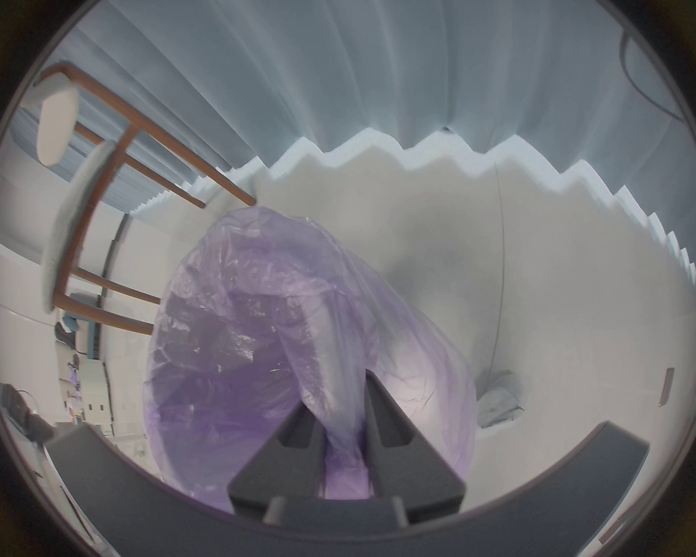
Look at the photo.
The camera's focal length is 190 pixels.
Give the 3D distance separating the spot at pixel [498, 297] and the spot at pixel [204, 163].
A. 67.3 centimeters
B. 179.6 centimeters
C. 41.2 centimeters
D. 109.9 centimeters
A
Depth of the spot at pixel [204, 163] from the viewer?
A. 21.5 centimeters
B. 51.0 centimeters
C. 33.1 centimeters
C
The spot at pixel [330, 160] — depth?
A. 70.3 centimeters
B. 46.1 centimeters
B
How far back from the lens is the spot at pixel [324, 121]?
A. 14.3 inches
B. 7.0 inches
A
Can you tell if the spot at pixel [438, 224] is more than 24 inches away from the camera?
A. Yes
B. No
B
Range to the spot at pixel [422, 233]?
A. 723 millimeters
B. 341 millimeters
B
